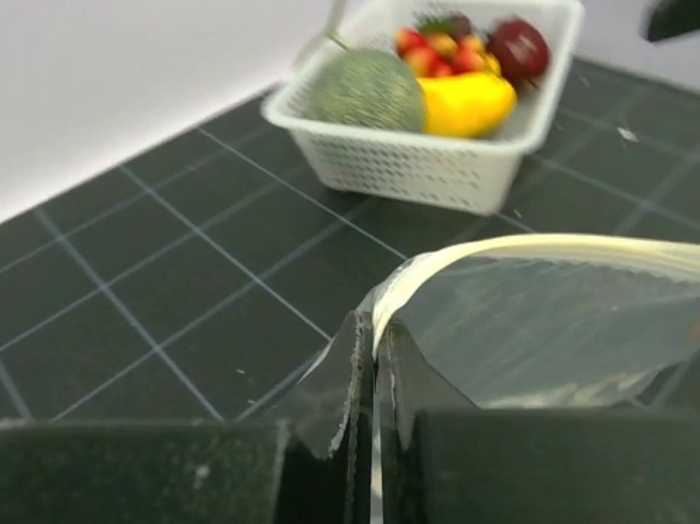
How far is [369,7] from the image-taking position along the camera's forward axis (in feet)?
2.24

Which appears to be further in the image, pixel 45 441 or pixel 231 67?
pixel 231 67

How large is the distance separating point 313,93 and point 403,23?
0.28 m

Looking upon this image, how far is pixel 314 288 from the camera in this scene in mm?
497

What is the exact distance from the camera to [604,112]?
640mm

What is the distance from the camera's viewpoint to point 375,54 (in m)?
0.52

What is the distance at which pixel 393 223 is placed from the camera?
54.4 cm

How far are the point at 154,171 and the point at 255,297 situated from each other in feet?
0.86

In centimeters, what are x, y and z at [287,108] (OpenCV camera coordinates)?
(-6.0, -15.0, 54.6)

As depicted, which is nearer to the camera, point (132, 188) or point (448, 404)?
point (448, 404)

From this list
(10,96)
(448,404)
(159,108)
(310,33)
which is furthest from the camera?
(310,33)

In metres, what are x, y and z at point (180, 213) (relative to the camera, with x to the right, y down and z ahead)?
(-0.179, -0.051, 0.602)

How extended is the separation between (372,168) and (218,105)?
32.7 centimetres

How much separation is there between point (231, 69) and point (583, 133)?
0.46 metres

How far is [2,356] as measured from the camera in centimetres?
48.9

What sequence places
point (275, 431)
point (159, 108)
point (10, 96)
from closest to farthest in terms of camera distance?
point (275, 431), point (10, 96), point (159, 108)

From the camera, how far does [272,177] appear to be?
628 millimetres

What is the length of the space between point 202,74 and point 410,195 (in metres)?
0.36

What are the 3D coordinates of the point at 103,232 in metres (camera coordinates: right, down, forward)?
(-0.255, -0.031, 0.594)

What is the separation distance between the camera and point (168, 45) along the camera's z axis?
0.69 meters

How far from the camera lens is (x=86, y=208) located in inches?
24.80

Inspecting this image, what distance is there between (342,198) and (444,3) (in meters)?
0.31
